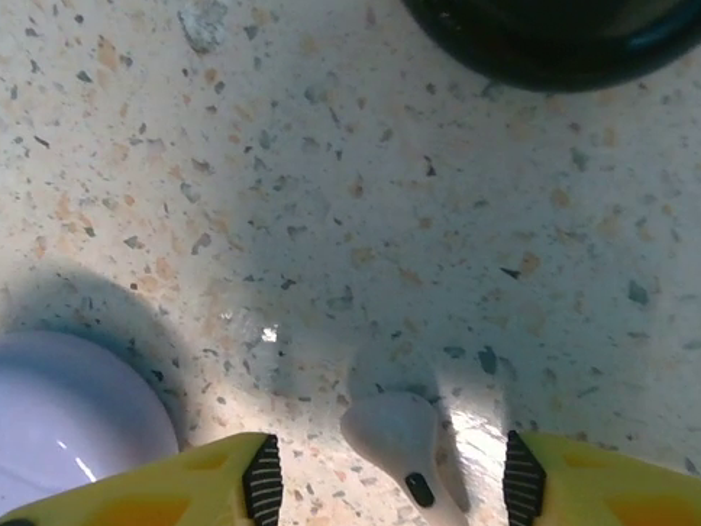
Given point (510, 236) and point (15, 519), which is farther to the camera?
point (510, 236)

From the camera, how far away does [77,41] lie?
98 mm

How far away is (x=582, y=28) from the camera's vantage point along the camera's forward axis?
0.064 meters

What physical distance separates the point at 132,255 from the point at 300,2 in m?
0.054

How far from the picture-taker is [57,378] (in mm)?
98

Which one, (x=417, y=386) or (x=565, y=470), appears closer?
(x=565, y=470)

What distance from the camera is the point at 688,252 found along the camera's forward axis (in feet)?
0.275

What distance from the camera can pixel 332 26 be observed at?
87 mm

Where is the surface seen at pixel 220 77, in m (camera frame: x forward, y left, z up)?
(0.094, 0.021, 0.031)

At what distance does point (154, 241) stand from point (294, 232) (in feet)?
0.089

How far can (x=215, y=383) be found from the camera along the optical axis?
110mm

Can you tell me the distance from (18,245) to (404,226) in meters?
0.075

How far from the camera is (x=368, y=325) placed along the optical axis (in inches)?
3.93

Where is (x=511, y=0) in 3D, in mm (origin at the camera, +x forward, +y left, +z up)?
(65, -19, 31)

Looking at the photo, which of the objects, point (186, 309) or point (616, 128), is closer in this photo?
point (616, 128)

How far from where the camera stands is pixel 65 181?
106 mm

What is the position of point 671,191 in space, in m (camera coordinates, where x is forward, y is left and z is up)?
(0.082, -0.048, 0.011)

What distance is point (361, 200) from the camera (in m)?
0.094

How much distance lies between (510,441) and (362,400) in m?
0.028

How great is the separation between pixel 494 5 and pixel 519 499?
69 mm

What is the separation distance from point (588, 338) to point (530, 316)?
0.033ft
